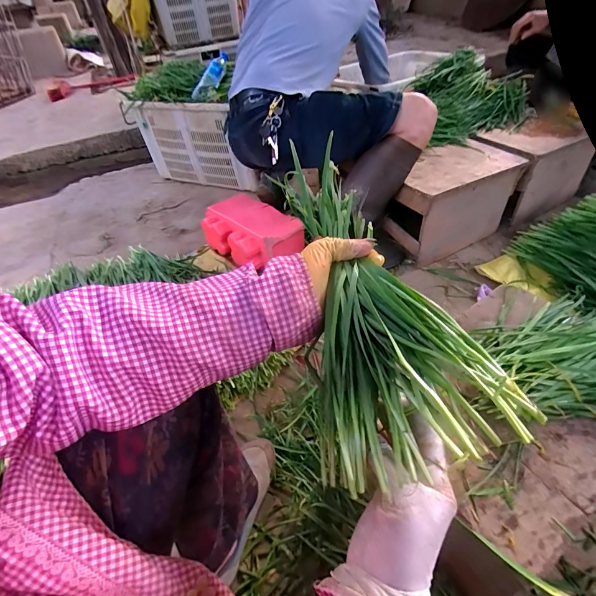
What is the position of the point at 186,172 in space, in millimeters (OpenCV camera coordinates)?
(-508, -573, 1577)

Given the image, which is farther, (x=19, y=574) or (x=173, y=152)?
(x=173, y=152)

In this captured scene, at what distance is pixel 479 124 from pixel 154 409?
1.36 metres

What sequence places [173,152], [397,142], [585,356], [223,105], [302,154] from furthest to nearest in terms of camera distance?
[173,152]
[223,105]
[302,154]
[397,142]
[585,356]

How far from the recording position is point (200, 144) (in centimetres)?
142.5

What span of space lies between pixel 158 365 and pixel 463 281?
94.2 cm

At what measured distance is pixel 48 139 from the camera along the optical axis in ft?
6.00

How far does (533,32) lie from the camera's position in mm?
1273

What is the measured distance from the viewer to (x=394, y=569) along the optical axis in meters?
0.23

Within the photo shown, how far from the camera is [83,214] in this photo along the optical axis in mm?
1432

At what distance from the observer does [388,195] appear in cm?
96.1

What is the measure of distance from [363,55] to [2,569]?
1.48m

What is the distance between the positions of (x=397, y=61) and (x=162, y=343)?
84.06 inches

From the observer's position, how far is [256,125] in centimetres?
97.6

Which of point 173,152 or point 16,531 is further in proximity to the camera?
point 173,152

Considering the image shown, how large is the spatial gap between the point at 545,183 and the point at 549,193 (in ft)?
0.24

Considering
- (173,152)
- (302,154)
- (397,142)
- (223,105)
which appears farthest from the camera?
(173,152)

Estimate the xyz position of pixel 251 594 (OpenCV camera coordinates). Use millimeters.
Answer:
(-73, 461, 540)

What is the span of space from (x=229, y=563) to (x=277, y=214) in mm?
919

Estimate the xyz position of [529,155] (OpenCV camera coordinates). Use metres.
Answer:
(0.691, -0.424, 1.035)

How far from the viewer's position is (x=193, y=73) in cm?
137.8

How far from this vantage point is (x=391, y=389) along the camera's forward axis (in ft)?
0.90

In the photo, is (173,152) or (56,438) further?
(173,152)
